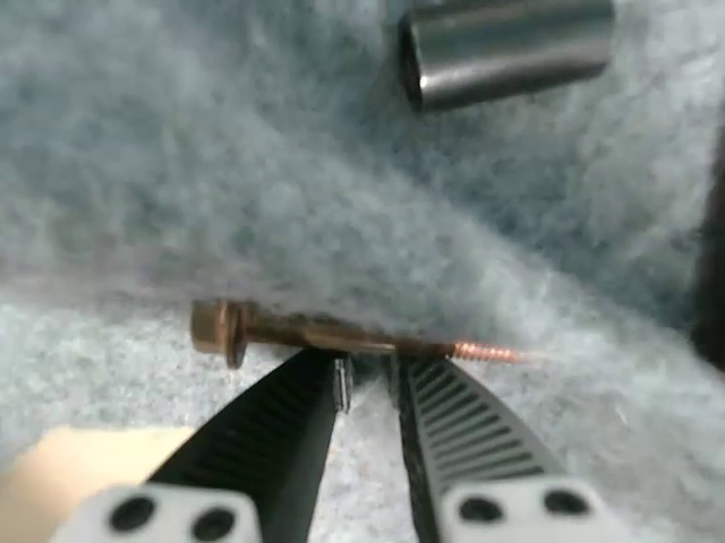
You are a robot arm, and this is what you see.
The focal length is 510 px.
> Figure out whether pixel (400, 97) or pixel (615, 422) is nearer the camera. Reply in plain English.
Of pixel (615, 422) and pixel (400, 97), the camera is closer to pixel (400, 97).
> what is distance of pixel (572, 389) to the camera
Reply in plain English.
From where the picture was taken, pixel (572, 389) is about 0.116m away.
> Between pixel (273, 404) and pixel (201, 491), which is further from where the shot was taken? Reply in plain English.
Between pixel (201, 491) and pixel (273, 404), the object deeper in the scene is pixel (273, 404).
> How far from the camera would you say pixel (259, 419) is? Reply in plain English.
Pixel (259, 419) has a depth from the camera of 0.098m.
